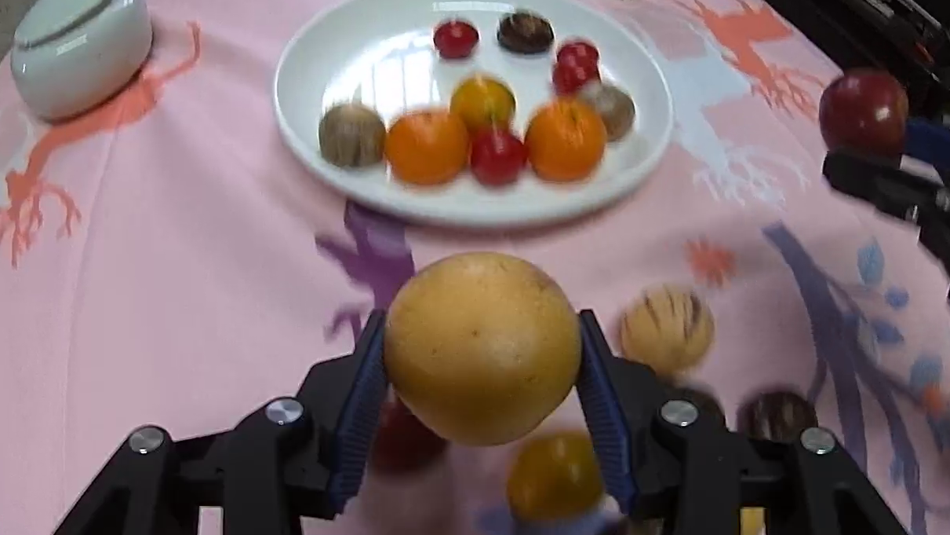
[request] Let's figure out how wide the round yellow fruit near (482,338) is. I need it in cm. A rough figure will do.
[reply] Maybe 4 cm.
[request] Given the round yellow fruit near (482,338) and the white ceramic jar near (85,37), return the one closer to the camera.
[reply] Closer: the round yellow fruit
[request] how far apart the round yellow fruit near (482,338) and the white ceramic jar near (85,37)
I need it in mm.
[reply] Straight line: 367 mm.
